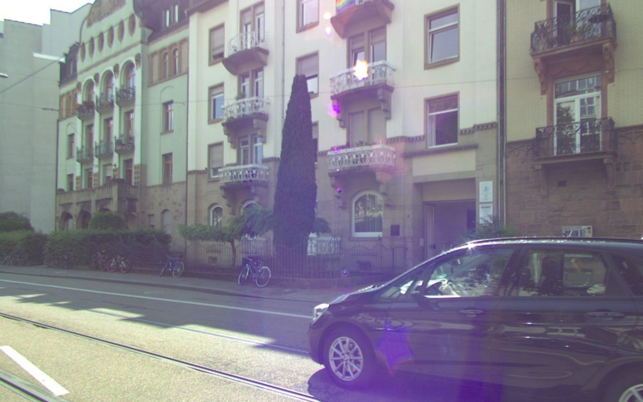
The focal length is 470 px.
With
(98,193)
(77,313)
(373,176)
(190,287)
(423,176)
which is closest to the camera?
(77,313)

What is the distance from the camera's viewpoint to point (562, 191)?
1589 centimetres

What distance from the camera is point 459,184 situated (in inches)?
746

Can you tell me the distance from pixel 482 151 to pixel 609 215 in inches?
188

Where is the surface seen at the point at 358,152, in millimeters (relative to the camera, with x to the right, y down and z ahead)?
(1567, -1980, 19746)

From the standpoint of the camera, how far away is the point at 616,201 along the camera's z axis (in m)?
14.7

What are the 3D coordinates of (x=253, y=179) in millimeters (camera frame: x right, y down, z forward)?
(-3613, -1102, 25250)

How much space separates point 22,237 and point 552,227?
31604 millimetres

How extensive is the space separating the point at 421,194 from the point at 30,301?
14458 mm

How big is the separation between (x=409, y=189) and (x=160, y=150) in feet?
64.8

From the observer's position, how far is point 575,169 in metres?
15.7

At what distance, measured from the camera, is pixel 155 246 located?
26.2 metres

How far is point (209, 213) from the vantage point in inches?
1133

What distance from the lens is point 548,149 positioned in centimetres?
1621

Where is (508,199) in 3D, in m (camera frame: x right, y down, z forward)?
(6.92, -0.04, 16.99)

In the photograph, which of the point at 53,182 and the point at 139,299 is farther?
the point at 53,182

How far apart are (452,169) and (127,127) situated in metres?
26.1

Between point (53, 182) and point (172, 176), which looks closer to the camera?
point (172, 176)

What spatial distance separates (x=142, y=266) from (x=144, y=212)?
7.51m

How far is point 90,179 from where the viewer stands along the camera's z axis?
1563 inches

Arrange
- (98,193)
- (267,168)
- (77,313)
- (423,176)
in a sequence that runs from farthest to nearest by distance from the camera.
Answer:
(98,193) > (267,168) > (423,176) > (77,313)

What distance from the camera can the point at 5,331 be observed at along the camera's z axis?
7890 mm
